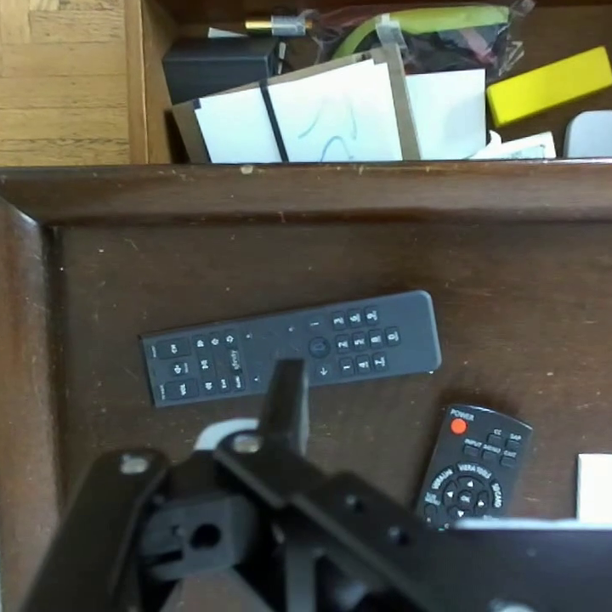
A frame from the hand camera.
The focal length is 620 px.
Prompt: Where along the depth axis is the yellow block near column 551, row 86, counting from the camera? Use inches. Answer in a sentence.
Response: In camera coordinates, the yellow block near column 551, row 86 has a depth of 16.9 in.

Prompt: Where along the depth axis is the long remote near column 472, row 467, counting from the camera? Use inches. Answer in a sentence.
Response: In camera coordinates, the long remote near column 472, row 467 has a depth of 13.7 in.

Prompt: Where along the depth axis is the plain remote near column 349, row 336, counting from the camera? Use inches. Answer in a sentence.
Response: In camera coordinates, the plain remote near column 349, row 336 has a depth of 13.7 in.

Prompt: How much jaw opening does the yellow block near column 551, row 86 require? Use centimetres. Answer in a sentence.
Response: The span of the yellow block near column 551, row 86 from edge to edge is 3.0 cm.

